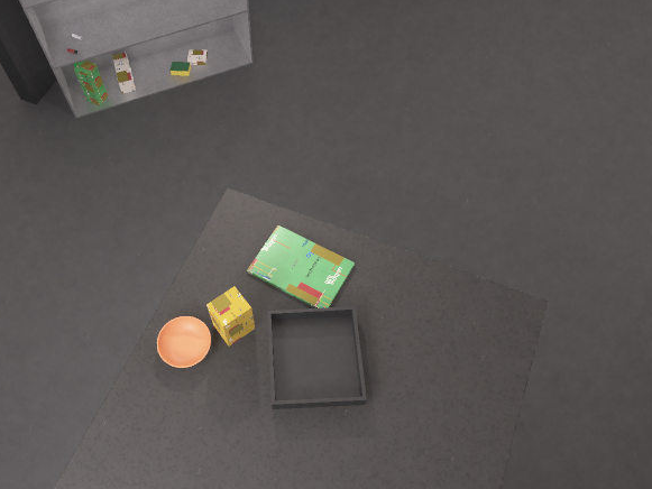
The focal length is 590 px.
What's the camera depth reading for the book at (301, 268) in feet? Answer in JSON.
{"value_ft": 4.7}
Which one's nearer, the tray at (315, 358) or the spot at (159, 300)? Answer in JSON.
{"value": "tray at (315, 358)"}
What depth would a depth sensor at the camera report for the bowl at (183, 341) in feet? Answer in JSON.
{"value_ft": 4.4}
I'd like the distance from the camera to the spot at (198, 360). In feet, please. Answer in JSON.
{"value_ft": 4.3}
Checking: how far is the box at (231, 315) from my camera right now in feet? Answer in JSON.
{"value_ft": 4.1}
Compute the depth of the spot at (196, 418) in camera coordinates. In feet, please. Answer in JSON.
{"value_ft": 4.1}
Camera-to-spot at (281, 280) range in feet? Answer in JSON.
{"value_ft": 4.7}
